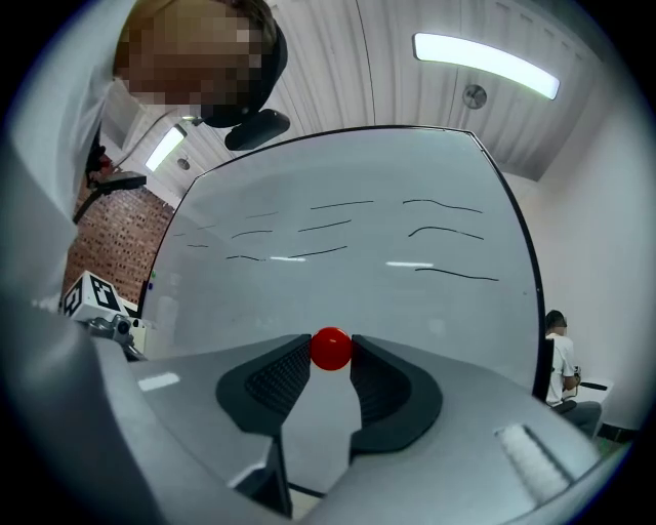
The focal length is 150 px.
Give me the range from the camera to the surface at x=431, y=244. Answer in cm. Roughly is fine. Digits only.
23

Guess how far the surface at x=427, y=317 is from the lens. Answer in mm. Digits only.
191

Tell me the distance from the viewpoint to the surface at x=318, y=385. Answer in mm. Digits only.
193

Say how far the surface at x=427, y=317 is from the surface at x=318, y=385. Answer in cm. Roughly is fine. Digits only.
19

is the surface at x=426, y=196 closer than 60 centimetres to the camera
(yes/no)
Yes.

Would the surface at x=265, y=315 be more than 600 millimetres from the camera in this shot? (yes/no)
No.

